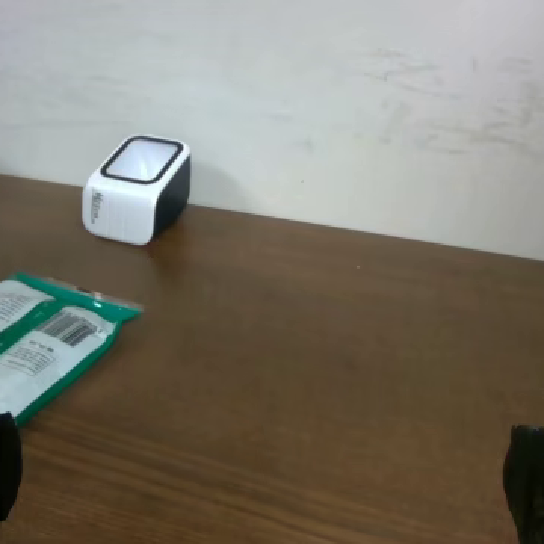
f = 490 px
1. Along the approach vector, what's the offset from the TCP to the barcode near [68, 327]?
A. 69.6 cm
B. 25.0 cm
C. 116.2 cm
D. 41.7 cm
B. 25.0 cm
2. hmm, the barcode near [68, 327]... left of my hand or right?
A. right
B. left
B. left
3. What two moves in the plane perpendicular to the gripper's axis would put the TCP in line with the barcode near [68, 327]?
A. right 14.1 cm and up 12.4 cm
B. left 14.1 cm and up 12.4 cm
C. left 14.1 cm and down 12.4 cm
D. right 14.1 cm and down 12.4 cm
C. left 14.1 cm and down 12.4 cm
